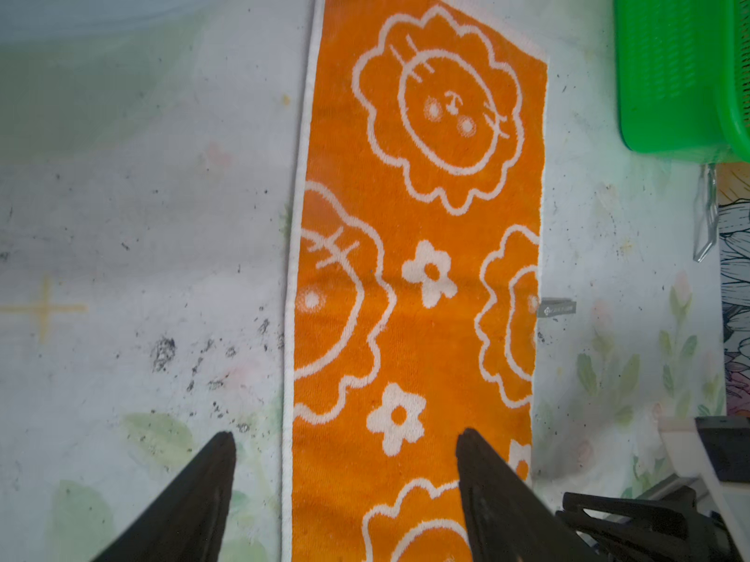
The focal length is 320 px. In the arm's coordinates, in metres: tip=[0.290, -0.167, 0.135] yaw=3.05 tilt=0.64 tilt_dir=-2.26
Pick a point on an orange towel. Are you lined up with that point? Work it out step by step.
Orange towel: at (416, 242)
Going straight down, the gripper lands at: (271, 364)
Error right in the image ≈ 0.115 m
Error up in the image ≈ 0.081 m
Image right, in the arm's axes = (cos(yaw), sin(yaw)) = (cos(3.05), sin(3.05)) = (-0.996, 0.091)
Image up, in the arm's axes = (-sin(yaw), cos(yaw)) = (-0.091, -0.996)
Move = error right · image right + error up · image up = 0.115 · (-0.996, 0.091) + 0.081 · (-0.091, -0.996) = (-0.122, -0.070) m
Target = tip + move = (0.290, -0.167) + (-0.122, -0.070) = (0.168, -0.237) m
Length of the move = √((-0.122)² + (-0.070)²) = 0.141 m
Lined up (within 0.02 m)? 0.141 ≥ 0.02, so no
